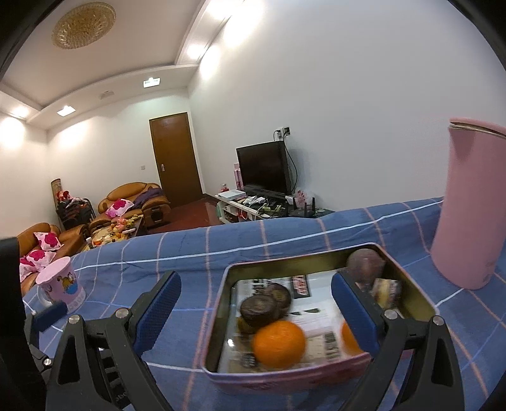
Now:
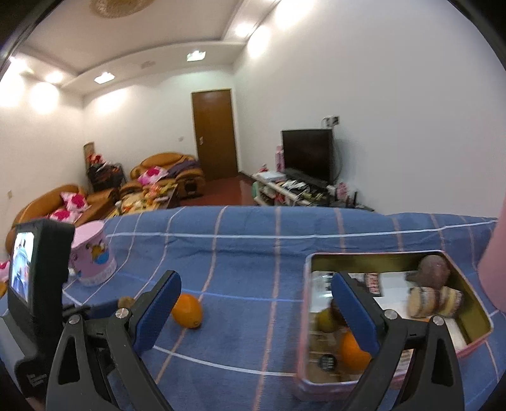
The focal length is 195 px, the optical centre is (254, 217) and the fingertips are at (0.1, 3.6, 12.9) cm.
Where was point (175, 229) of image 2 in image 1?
[127, 258]
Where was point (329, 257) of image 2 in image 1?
[252, 266]
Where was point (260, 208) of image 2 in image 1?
[194, 230]
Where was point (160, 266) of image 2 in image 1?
[118, 290]
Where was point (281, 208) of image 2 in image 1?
[210, 227]
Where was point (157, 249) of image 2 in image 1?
[115, 276]
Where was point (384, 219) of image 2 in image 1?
[311, 222]
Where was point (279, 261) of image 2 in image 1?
[210, 275]
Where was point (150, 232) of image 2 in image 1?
[109, 263]
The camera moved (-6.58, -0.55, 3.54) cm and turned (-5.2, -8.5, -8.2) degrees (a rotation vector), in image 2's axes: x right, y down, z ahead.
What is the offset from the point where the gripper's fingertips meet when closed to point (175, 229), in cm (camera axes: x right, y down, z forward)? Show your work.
Match in image 1: (127, 258)
Lens distortion: too large to triangulate
Depth by eye ≈ 30.5 cm
Right of the camera ≈ -13.3 cm
Down from the camera ≈ 2.0 cm
Offset = (right, down, depth) − fingertips = (-13.3, 2.0, 30.5) − (0.1, 3.6, 12.9) = (-13.4, -1.6, 17.6) cm
Between the fingers? no
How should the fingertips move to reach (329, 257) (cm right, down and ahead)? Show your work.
Match in image 1: (252, 266)
Lens distortion: too large to triangulate
Depth by eye ≈ 21.1 cm
Right of the camera ≈ 8.7 cm
Down from the camera ≈ 4.7 cm
Offset = (right, down, depth) − fingertips = (8.7, 4.7, 21.1) − (0.1, 3.6, 12.9) = (8.6, 1.1, 8.2) cm
Between the fingers? no
